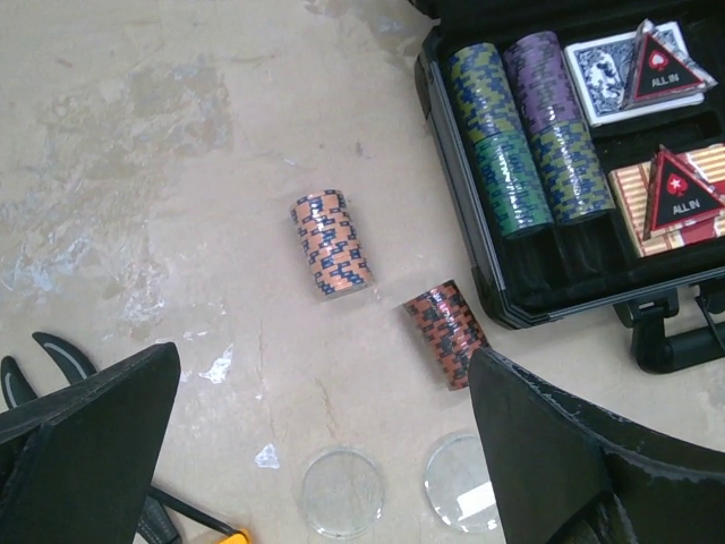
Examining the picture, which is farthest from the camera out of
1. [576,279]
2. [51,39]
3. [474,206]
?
[51,39]

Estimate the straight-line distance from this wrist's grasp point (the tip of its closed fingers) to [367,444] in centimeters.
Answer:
21.7

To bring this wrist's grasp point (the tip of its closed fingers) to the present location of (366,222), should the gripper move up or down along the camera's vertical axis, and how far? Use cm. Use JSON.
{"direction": "up", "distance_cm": 6.2}

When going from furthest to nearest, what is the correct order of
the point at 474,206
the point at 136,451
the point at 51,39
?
the point at 51,39 > the point at 474,206 > the point at 136,451

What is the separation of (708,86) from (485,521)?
0.354m

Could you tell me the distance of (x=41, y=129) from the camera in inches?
14.26

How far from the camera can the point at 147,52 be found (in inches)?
14.86

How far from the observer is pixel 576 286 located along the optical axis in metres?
0.328

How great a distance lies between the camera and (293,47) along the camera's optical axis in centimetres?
38.6

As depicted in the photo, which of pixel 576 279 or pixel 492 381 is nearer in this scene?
pixel 492 381

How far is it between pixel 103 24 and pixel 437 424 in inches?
15.79

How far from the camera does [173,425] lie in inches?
13.17

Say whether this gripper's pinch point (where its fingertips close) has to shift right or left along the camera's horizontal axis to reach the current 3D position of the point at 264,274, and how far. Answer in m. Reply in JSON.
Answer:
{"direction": "left", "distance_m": 0.060}

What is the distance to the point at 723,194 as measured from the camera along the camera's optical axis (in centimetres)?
35.6

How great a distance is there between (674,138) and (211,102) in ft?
1.186

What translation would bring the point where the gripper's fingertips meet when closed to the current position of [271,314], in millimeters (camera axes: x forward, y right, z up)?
(203, -54, -6)

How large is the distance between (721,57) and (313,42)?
12.78 inches

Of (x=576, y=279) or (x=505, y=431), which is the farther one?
(x=576, y=279)

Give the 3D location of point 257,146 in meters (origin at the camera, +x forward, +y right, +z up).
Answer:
(0.371, -0.080, 0.095)

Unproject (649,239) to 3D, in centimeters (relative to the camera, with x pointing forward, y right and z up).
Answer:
(34.8, 20.2, 2.3)

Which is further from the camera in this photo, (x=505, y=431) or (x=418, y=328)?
(x=418, y=328)

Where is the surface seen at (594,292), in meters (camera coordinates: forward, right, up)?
(0.327, 0.153, -0.014)

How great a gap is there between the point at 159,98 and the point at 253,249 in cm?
14.2

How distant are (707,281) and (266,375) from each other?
0.312 metres

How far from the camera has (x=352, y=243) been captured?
0.328m

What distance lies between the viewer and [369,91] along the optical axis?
1.259ft

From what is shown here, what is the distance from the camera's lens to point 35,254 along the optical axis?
347 mm
